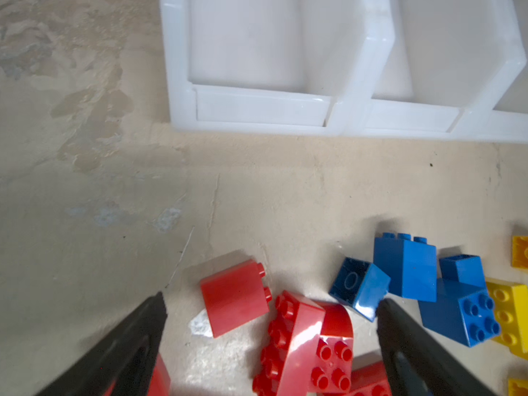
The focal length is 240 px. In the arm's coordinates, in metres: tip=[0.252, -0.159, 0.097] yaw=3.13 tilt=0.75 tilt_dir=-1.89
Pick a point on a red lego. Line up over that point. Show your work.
Red lego: at (236, 296)
Where the gripper would land: (241, 284)
Error right in the image ~ -0.002 m
Error up in the image ~ -0.007 m
Image right, in the arm's axes = (cos(yaw), sin(yaw)) = (cos(3.13), sin(3.13)) = (-1.000, 0.012)
Image up, in the arm's axes = (-sin(yaw), cos(yaw)) = (-0.012, -1.000)
Move = error right * image right + error up * image up = -0.002 * (-1.000, 0.012) + (-0.007) * (-0.012, -1.000) = (0.002, 0.007) m
Goal = tip + move = (0.252, -0.159) + (0.002, 0.007) = (0.254, -0.152) m
Length of the move = sqrt(0.002**2 + 0.007**2) = 0.007 m
Lined up already (within 0.02 m)? 0.007 < 0.02, so yes
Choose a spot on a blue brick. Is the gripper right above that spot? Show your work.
Blue brick: at (404, 258)
Where the gripper would land: (241, 284)
Error right in the image ~ 0.119 m
Error up in the image ~ 0.012 m
Image right, in the arm's axes = (cos(yaw), sin(yaw)) = (cos(3.13), sin(3.13)) = (-1.000, 0.012)
Image up, in the arm's axes = (-sin(yaw), cos(yaw)) = (-0.012, -1.000)
Move = error right * image right + error up * image up = 0.119 * (-1.000, 0.012) + 0.012 * (-0.012, -1.000) = (-0.119, -0.011) m
Goal = tip + move = (0.252, -0.159) + (-0.119, -0.011) = (0.133, -0.170) m
Length of the move = sqrt((-0.119)**2 + (-0.011)**2) = 0.120 m
Lined up (within 0.02 m)? 0.120 >= 0.02, so no
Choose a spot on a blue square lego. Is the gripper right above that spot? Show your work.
Blue square lego: at (361, 283)
Where the gripper would land: (241, 284)
Error right in the image ~ 0.086 m
Error up in the image ~ -0.003 m
Image right, in the arm's axes = (cos(yaw), sin(yaw)) = (cos(3.13), sin(3.13)) = (-1.000, 0.012)
Image up, in the arm's axes = (-sin(yaw), cos(yaw)) = (-0.012, -1.000)
Move = error right * image right + error up * image up = 0.086 * (-1.000, 0.012) + (-0.003) * (-0.012, -1.000) = (-0.086, 0.004) m
Goal = tip + move = (0.252, -0.159) + (-0.086, 0.004) = (0.166, -0.155) m
Length of the move = sqrt((-0.086)**2 + 0.004**2) = 0.086 m
Lined up (within 0.02 m)? 0.086 >= 0.02, so no
